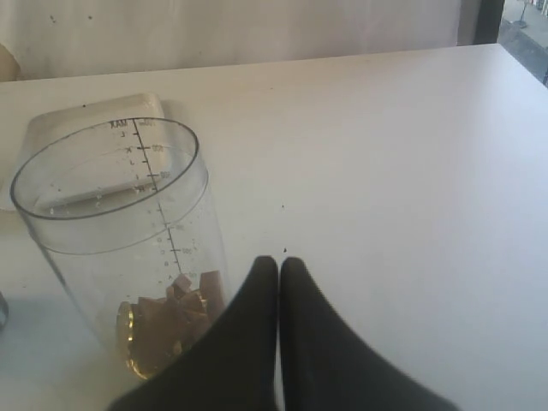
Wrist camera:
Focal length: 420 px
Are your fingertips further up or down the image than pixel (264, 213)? down
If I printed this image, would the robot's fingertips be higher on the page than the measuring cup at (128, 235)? no
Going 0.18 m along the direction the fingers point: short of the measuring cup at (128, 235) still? no
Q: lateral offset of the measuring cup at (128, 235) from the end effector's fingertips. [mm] left 70 mm
